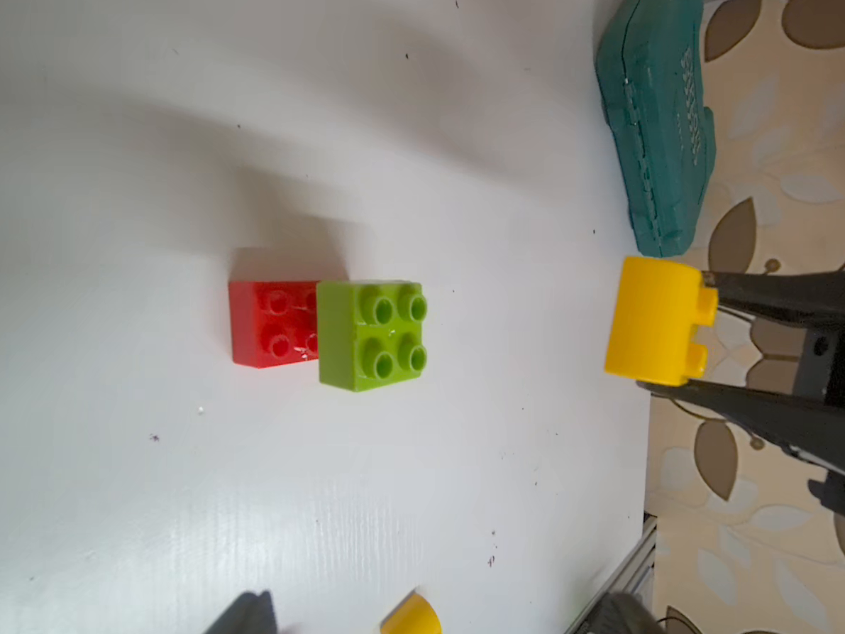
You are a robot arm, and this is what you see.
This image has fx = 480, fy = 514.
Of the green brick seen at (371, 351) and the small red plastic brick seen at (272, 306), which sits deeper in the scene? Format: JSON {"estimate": "small red plastic brick"}
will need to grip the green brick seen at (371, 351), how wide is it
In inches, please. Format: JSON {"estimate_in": 1.4}
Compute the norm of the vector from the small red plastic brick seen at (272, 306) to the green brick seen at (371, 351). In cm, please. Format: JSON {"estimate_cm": 5.8}
